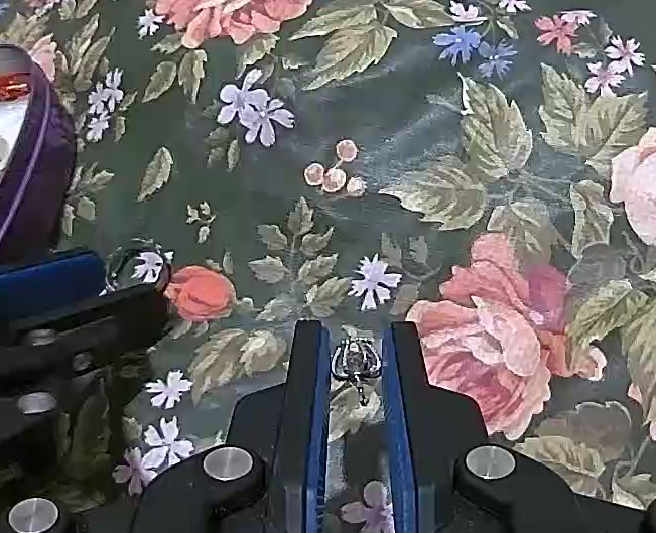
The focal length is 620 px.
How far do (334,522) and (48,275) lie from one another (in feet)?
0.353

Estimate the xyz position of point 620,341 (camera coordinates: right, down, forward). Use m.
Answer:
(0.073, 0.020, 0.145)

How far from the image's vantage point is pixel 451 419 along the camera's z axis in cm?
9.4

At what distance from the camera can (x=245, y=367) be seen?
176mm

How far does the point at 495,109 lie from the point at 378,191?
4.4 centimetres

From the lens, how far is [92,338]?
157 mm

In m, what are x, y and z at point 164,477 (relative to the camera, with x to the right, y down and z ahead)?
(-0.022, 0.029, 0.079)

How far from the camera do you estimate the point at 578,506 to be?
73 mm

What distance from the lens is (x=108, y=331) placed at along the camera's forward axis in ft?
0.537

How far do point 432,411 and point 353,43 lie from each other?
0.136 m

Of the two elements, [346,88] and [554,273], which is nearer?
[554,273]

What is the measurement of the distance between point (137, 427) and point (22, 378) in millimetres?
44

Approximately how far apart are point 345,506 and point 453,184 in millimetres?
95

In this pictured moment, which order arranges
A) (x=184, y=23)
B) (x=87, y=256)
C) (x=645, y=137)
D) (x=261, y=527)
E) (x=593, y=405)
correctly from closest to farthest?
(x=261, y=527) → (x=593, y=405) → (x=645, y=137) → (x=87, y=256) → (x=184, y=23)

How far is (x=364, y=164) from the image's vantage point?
0.608 ft

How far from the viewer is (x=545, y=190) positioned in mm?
170

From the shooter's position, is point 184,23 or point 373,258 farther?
point 184,23

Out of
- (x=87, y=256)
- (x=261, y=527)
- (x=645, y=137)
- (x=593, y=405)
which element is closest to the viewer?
(x=261, y=527)

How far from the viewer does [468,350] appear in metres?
0.167

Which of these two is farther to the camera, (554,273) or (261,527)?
(554,273)

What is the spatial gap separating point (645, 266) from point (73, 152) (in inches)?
7.92

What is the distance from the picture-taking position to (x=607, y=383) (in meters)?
0.141

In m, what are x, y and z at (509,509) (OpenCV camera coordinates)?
(0.023, 0.032, 0.074)
